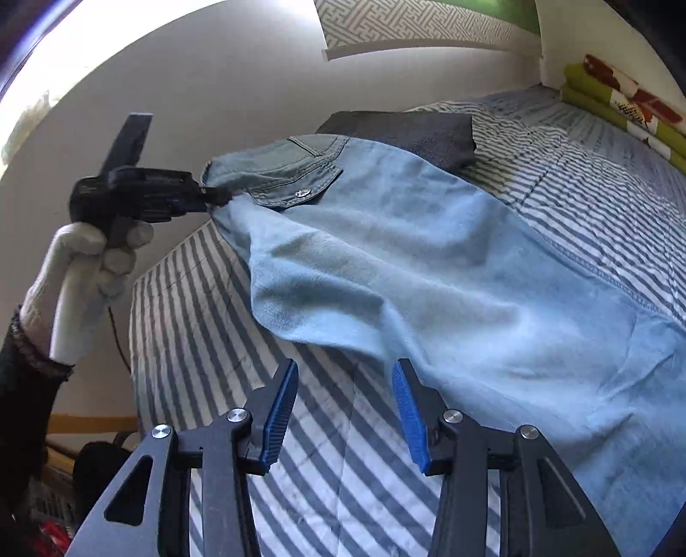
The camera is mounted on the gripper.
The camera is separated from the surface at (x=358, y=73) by 16.6in.
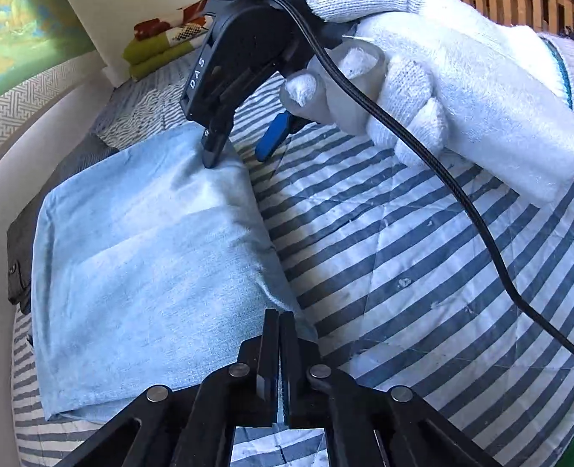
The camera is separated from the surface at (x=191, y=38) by 38.1in.
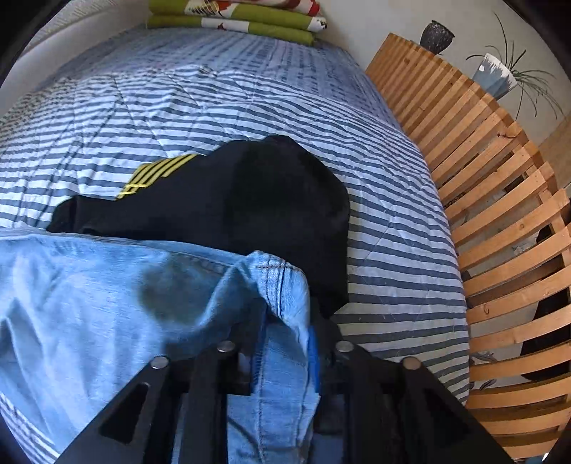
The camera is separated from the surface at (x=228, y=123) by 10.4in.
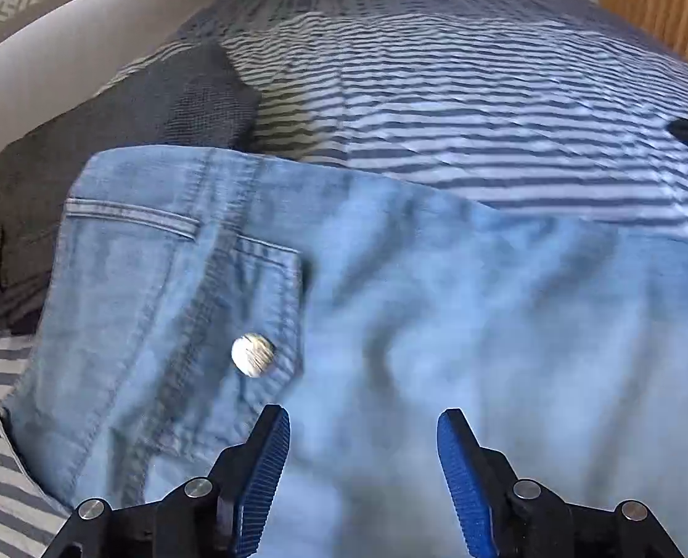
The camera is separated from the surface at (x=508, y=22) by 19.9in.
